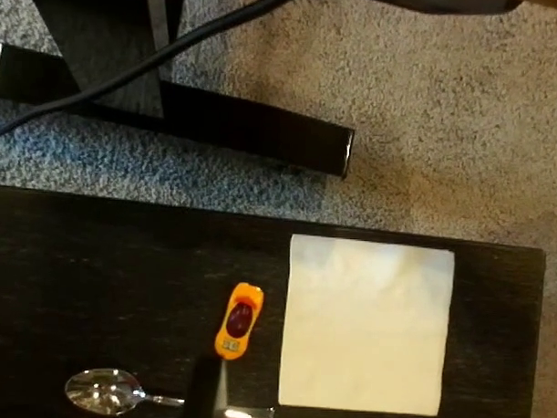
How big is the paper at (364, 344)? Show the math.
True size ≈ 16.6 cm
Endpoints: (359, 410), (373, 243)
Apparent size = √((373 - 359)² + (410 - 243)²) = 168 px
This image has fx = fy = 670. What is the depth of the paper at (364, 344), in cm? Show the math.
Depth = focal length × true size / apparent size = 670 × 16.6 / 168 = 66.2 cm
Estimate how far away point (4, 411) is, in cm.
61.8
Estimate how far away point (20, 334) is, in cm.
61.9
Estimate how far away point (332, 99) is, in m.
1.064
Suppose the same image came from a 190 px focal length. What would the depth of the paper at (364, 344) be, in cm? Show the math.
Depth = focal length × true size / apparent size = 190 × 16.6 / 168 = 18.8 cm
